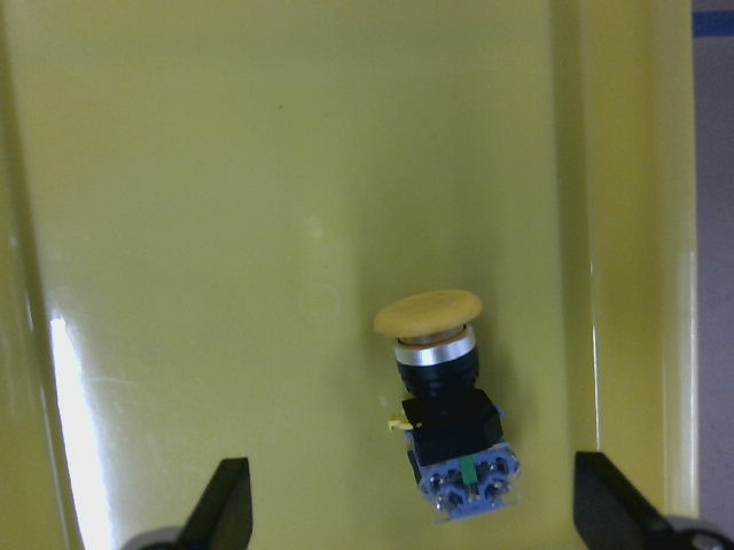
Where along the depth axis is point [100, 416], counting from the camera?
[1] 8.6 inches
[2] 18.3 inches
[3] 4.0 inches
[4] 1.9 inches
[1] 8.6 inches
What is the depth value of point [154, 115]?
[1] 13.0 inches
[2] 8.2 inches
[2] 8.2 inches
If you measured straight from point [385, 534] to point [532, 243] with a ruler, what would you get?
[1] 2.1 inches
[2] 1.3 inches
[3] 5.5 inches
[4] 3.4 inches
[3] 5.5 inches
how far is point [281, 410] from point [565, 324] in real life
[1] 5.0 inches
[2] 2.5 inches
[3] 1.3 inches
[1] 5.0 inches
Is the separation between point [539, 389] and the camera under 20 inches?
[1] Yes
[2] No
[1] Yes
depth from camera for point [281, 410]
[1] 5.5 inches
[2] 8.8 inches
[2] 8.8 inches
